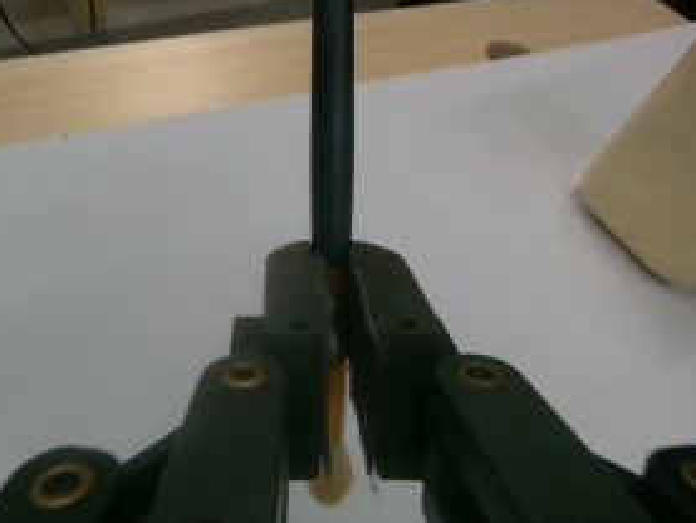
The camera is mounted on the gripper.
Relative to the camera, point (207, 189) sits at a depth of 0.26 m.
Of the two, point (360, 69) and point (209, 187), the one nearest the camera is point (209, 187).
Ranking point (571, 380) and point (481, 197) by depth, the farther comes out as point (481, 197).
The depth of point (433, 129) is 0.34 m.
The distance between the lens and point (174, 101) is 0.32 m.
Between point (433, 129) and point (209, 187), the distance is 0.15 m.
